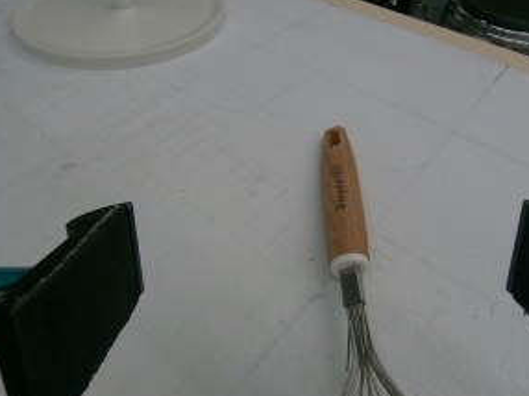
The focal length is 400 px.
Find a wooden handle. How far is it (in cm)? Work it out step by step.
Location: (344, 217)
Endpoints: (325, 199), (362, 196)
Span in the image = sqrt((362 - 325)**2 + (199 - 196)**2) = 37 px
Actual span ~ 2.1 cm
Distance from the camera = focal length * actual span / span in the image = 400 * 2.1 / 37 = 22.7 cm
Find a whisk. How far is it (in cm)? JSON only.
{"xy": [372, 391], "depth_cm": 17.4}
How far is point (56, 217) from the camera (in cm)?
23.7
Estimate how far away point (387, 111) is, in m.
0.317
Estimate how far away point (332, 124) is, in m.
0.305
